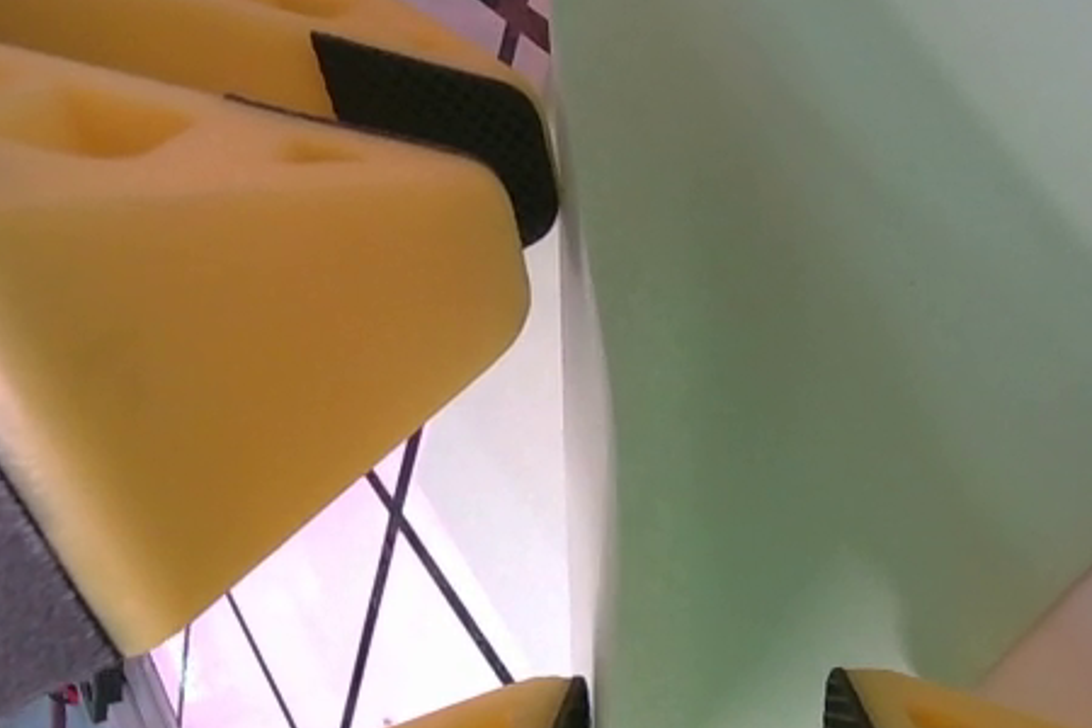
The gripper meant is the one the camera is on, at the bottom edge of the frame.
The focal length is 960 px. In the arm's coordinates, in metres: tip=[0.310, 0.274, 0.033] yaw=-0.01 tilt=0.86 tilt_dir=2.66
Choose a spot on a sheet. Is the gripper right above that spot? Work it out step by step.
Sheet: pixel (957, 217)
Going straight down, the gripper lands at: (846, 659)
Offset right in the image ≈ 0.015 m
Offset up in the image ≈ 0.048 m
Image right, in the arm's axes = (cos(yaw), sin(yaw)) = (cos(-0.01), sin(-0.01)) = (1.000, -0.010)
Image up, in the arm's axes = (-sin(yaw), cos(yaw)) = (0.010, 1.000)
Move = offset right · image right + offset up · image up = 0.015 · (1.000, -0.010) + 0.048 · (0.010, 1.000) = (0.015, 0.048) m
Target = tip + move = (0.310, 0.274) + (0.015, 0.048) = (0.325, 0.322) m
Length of the move = √(0.015² + 0.048²) = 0.050 m
Lined up (within 0.02 m)? 0.050 ≥ 0.02, so no
